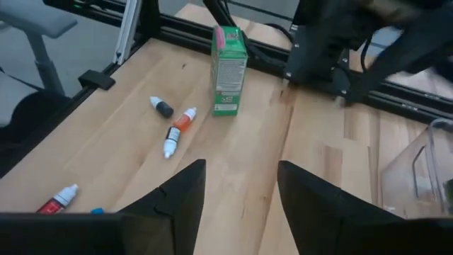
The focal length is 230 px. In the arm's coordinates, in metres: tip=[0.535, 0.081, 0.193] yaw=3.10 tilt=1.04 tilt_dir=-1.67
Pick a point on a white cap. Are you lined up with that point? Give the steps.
White cap: at (154, 100)
Spot straight below the gripper: (215, 252)
Gap right in the image ~ -0.109 m
Gap up in the image ~ 0.220 m
Image right, in the arm's axes = (cos(yaw), sin(yaw)) = (cos(3.10), sin(3.10)) = (-0.999, 0.042)
Image up, in the arm's axes = (-sin(yaw), cos(yaw)) = (-0.042, -0.999)
Move = gap right * image right + gap up * image up = -0.109 * (-0.999, 0.042) + 0.220 * (-0.042, -0.999) = (0.100, -0.224) m
Goal = tip + move = (0.535, 0.081) + (0.100, -0.224) = (0.635, -0.143) m
Distance to move = sqrt(0.100**2 + (-0.224)**2) = 0.245 m
Lined up (within 0.02 m)? 0.245 >= 0.02, so no
